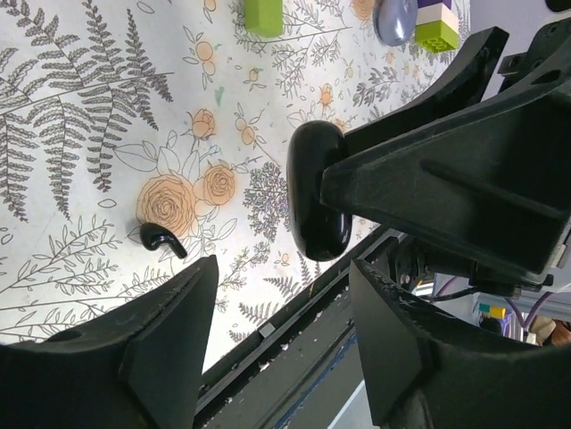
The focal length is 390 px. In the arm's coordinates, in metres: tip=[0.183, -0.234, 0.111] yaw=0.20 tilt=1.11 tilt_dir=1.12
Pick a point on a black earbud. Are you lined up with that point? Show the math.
Black earbud: at (155, 234)
Going straight down, the gripper lands at: (157, 245)
Offset right in the image ≈ -0.001 m
Offset up in the image ≈ 0.005 m
Image right, in the arm's axes = (cos(yaw), sin(yaw)) = (cos(0.20), sin(0.20)) = (0.980, 0.199)
Image up, in the arm's axes = (-sin(yaw), cos(yaw)) = (-0.199, 0.980)
Move = offset right * image right + offset up * image up = -0.001 * (0.980, 0.199) + 0.005 * (-0.199, 0.980) = (-0.002, 0.005) m
Goal = tip + move = (0.183, -0.234) + (-0.002, 0.005) = (0.181, -0.229) m
Distance to move = sqrt((-0.002)^2 + 0.005^2) = 0.005 m
Lined up (within 0.02 m)? 0.005 < 0.02, so yes
